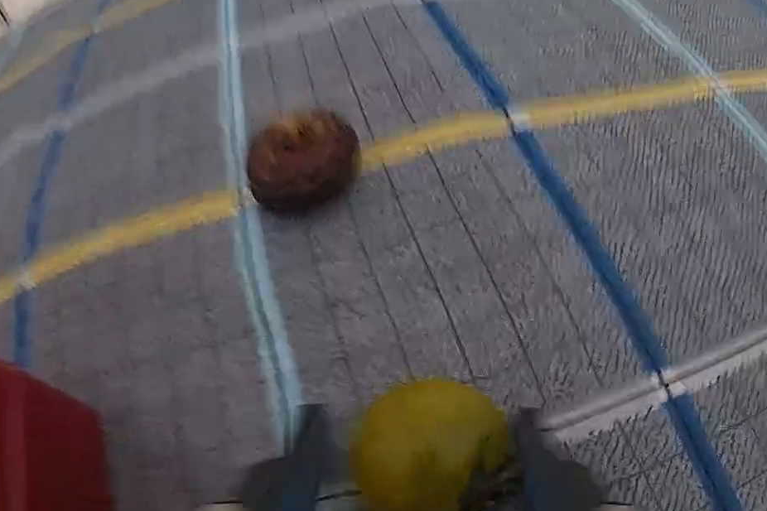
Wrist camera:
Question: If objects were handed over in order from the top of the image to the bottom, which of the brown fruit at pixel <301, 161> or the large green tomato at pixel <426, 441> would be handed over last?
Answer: The large green tomato.

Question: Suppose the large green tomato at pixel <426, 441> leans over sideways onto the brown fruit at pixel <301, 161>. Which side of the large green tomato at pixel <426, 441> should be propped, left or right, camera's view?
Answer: Left.

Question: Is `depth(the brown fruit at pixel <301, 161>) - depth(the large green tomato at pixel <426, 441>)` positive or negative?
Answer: Positive.

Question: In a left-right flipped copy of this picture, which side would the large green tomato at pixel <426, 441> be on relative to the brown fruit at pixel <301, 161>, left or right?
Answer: Left.

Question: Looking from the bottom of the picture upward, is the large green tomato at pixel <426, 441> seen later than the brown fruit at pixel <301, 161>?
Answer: No.

